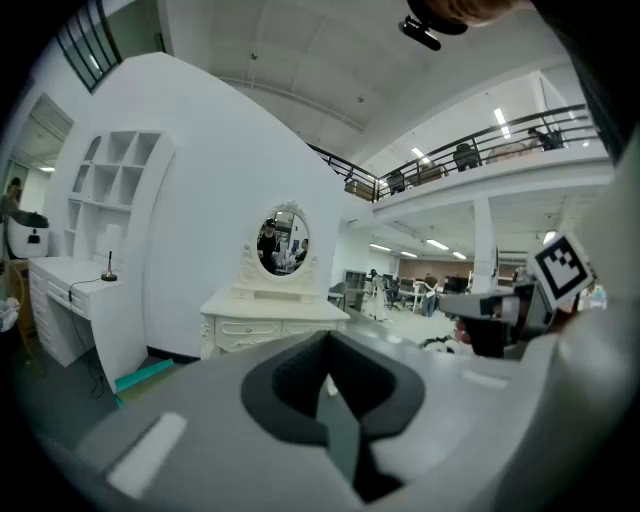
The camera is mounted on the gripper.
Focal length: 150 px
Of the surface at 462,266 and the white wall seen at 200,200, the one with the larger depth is the surface at 462,266.
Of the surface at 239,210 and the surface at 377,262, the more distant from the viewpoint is the surface at 377,262.
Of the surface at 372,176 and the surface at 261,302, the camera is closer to the surface at 261,302.
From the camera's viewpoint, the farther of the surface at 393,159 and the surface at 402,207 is the surface at 393,159.
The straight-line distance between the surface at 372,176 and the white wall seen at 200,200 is 4.03 m.
